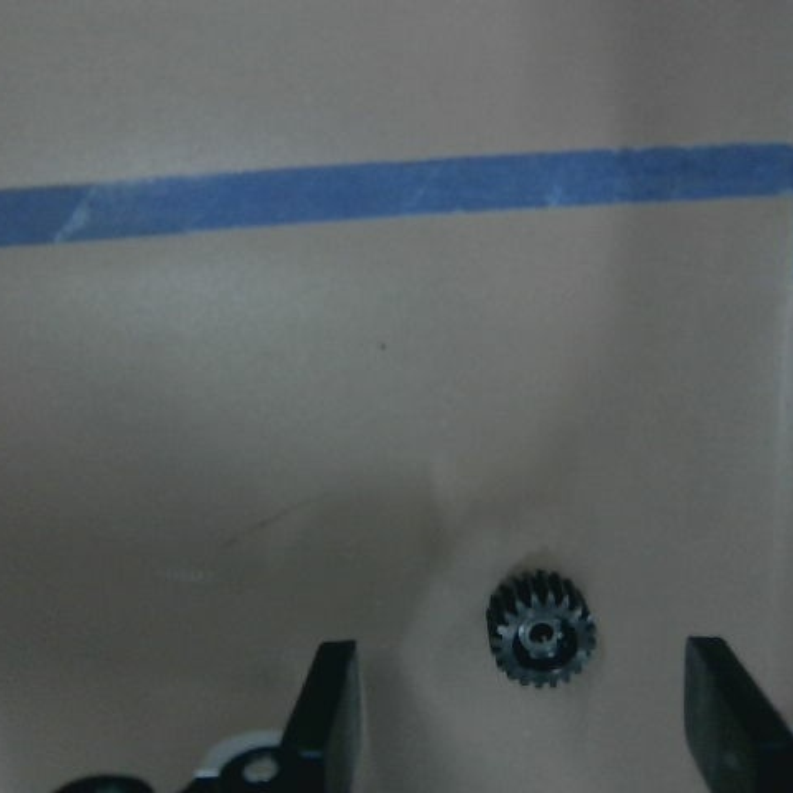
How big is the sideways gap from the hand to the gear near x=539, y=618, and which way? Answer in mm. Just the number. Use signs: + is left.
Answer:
-4
